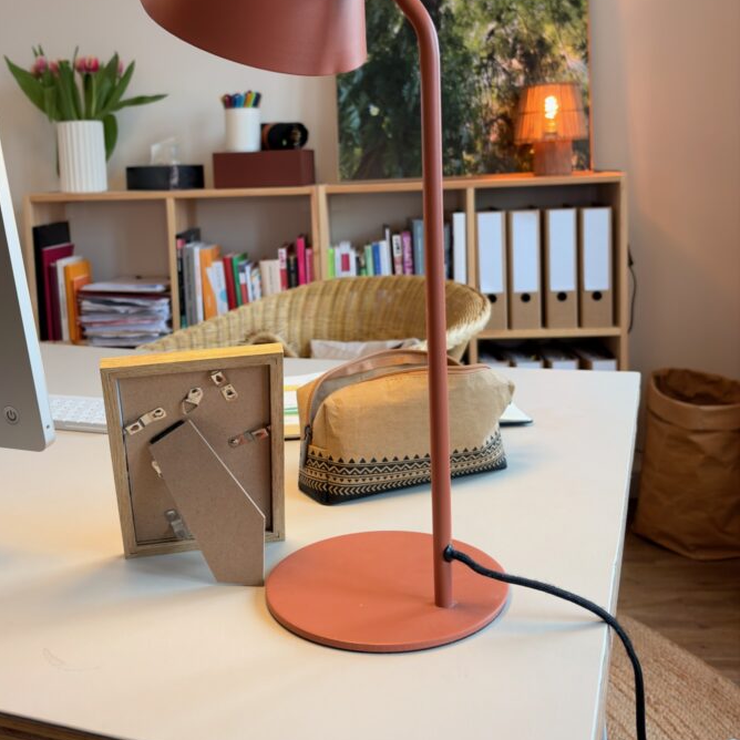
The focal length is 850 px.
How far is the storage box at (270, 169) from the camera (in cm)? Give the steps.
Edges: (212, 172), (315, 167)
True size: about 29.4 cm
Apparent size = sqrt((315 - 212)^2 + (172 - 167)^2) = 103 px
Distance from the camera = focal length * true size / apparent size = 850 * 29.4 / 103 = 242.6 cm
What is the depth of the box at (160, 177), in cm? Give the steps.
Edges: (125, 178), (204, 176)
True size: about 22.4 cm
Apparent size = sqrt((204 - 125)^2 + (178 - 176)^2) = 79 px
Distance from the camera = focal length * true size / apparent size = 850 * 22.4 / 79 = 241.0 cm
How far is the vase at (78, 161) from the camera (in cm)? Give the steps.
Edges: (81, 120), (81, 193)
True size: about 20.9 cm
Apparent size = 193 - 120 = 73 px
Distance from the camera = focal length * true size / apparent size = 850 * 20.9 / 73 = 243.4 cm
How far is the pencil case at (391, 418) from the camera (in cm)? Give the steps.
Edges: (301, 441), (513, 396)
True size: about 19.7 cm
Apparent size = sqrt((513 - 301)^2 + (441 - 396)^2) = 217 px
Distance from the camera = focal length * true size / apparent size = 850 * 19.7 / 217 = 77.2 cm
